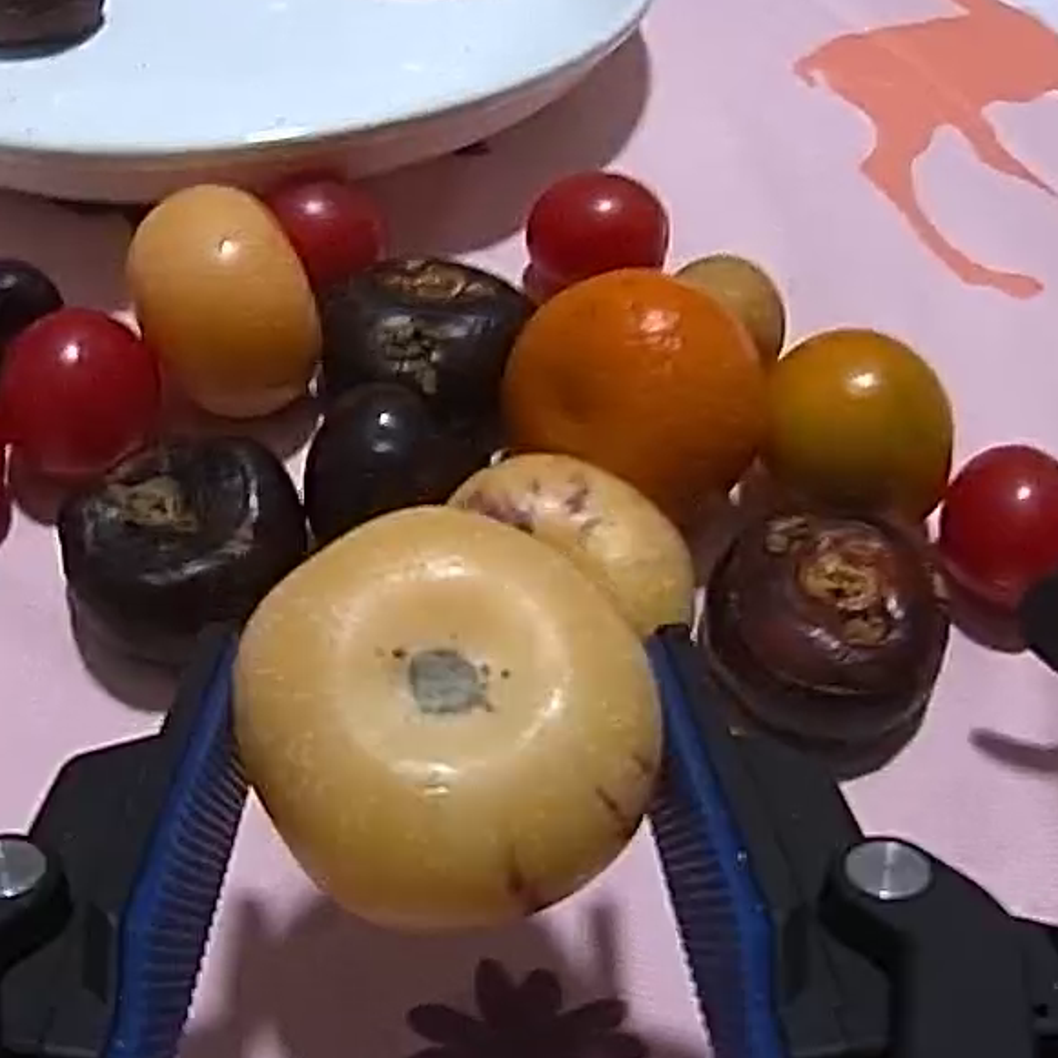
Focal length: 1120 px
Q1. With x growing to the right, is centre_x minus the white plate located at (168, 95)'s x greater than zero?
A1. Yes

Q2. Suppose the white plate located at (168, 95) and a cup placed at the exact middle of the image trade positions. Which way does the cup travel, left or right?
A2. Left

